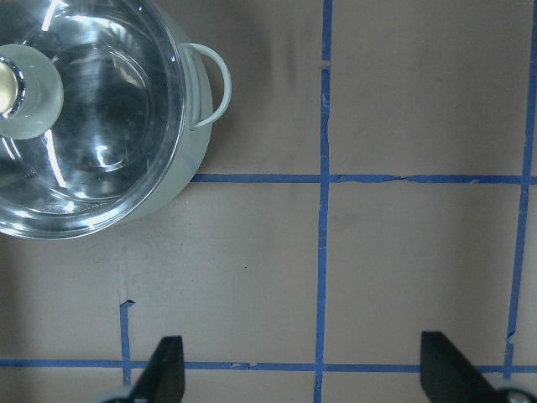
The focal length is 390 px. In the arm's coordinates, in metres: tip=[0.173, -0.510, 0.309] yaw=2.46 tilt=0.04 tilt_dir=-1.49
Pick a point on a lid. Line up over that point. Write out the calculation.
Lid: pixel (110, 110)
Where the gripper would land: (288, 233)
Error right in the picture ≈ -0.188 m
Error up in the picture ≈ 0.141 m
Picture right, in the arm's axes = (cos(yaw), sin(yaw)) = (cos(2.46), sin(2.46)) = (-0.777, 0.630)
Picture up, in the arm's axes = (-sin(yaw), cos(yaw)) = (-0.630, -0.777)
Move = error right × picture right + error up × picture up = -0.188 × (-0.777, 0.630) + 0.141 × (-0.630, -0.777) = (0.057, -0.228) m
Goal = tip + move = (0.173, -0.510) + (0.057, -0.228) = (0.230, -0.738) m
Distance to move = √(0.057² + (-0.228)²) = 0.235 m
Lined up already (within 0.02 m)? 0.235 ≥ 0.02, so no
